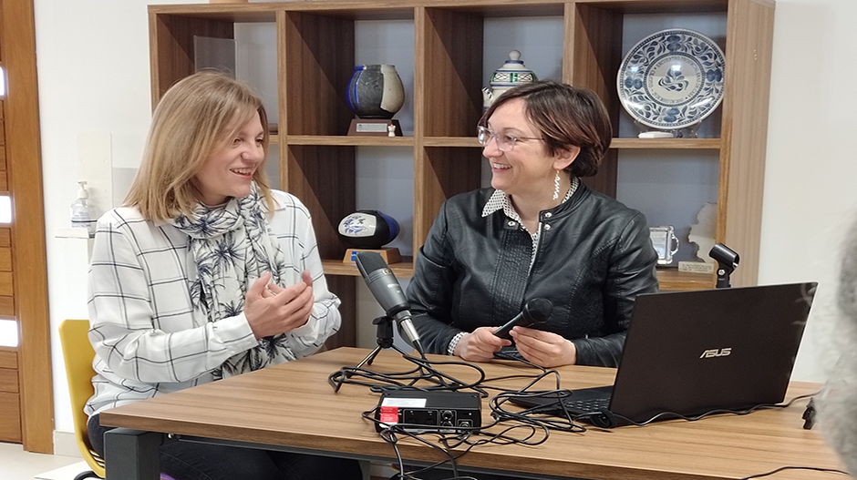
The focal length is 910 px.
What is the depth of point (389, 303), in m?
1.72
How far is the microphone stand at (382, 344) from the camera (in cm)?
185.4
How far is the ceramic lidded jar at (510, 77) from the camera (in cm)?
289.8
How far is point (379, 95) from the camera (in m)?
3.08
